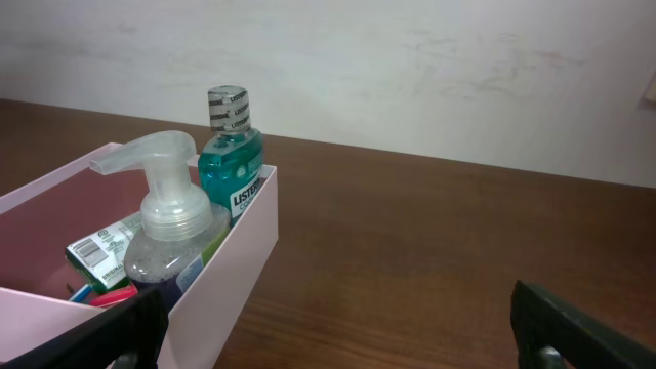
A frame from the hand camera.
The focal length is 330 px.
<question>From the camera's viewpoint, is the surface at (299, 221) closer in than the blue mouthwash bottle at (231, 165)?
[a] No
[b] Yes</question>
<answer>[a]</answer>
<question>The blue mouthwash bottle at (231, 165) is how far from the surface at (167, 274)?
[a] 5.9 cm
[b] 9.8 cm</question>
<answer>[b]</answer>
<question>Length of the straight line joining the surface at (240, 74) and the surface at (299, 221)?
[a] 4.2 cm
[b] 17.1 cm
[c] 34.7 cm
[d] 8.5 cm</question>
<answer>[c]</answer>
